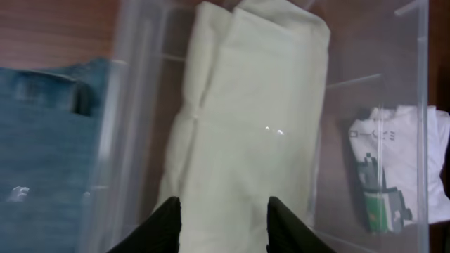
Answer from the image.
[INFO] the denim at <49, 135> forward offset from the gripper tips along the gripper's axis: 15 centimetres.
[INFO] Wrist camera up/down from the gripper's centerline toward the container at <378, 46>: Up.
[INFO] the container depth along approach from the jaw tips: 30 centimetres.
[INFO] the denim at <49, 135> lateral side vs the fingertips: Left.
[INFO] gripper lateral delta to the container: Right: 24 centimetres.
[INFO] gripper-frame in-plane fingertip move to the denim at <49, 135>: Left: 19 centimetres and down: 5 centimetres.
